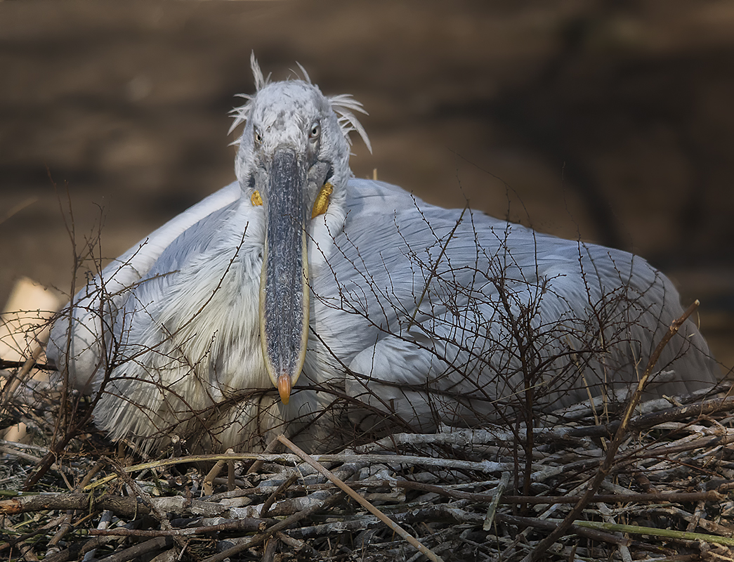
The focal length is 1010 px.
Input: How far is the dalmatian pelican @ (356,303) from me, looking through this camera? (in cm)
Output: about 124 centimetres
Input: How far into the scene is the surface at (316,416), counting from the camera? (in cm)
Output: about 121 centimetres
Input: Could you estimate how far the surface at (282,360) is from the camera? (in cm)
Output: about 115 centimetres
